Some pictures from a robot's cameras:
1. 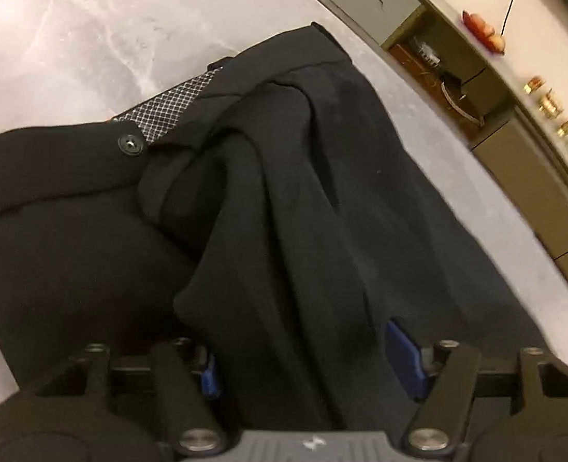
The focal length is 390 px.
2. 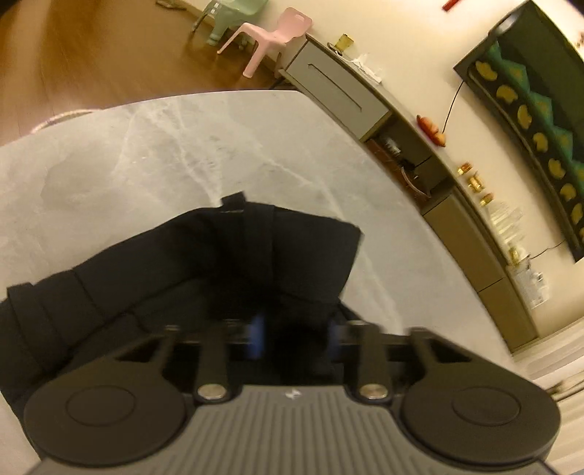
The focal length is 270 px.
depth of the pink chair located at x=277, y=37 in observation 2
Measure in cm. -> 141.3 centimetres, roughly.
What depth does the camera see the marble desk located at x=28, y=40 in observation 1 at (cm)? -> Looks like 19.9 centimetres.
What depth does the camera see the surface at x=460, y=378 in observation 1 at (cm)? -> The depth is 7.4 centimetres.
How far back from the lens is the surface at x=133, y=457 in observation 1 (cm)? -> Estimated at 5.5 centimetres.
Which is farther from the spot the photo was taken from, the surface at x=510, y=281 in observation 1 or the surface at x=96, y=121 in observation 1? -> The surface at x=510, y=281 in observation 1 is further away.
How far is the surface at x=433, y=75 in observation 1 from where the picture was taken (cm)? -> It's 129.6 centimetres away.
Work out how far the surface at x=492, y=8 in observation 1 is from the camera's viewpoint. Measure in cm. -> It's roughly 124.3 centimetres from the lens.
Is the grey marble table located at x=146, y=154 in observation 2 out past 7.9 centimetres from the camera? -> Yes.
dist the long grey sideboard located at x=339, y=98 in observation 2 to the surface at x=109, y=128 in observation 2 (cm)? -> They're about 134.4 centimetres apart.
